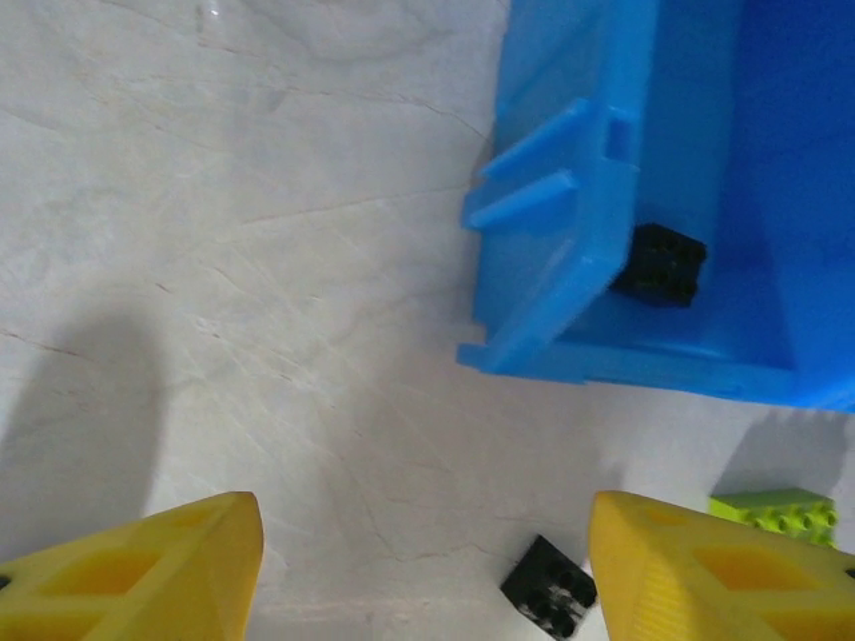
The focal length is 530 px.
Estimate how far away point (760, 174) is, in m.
0.246
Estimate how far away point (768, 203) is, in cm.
24.0
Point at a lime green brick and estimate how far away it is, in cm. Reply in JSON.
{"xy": [782, 508], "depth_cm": 26.6}
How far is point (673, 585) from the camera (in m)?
0.064
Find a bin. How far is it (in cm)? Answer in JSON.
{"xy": [561, 255], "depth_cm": 14.0}
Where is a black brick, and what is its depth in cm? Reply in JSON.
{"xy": [664, 262], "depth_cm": 23.8}
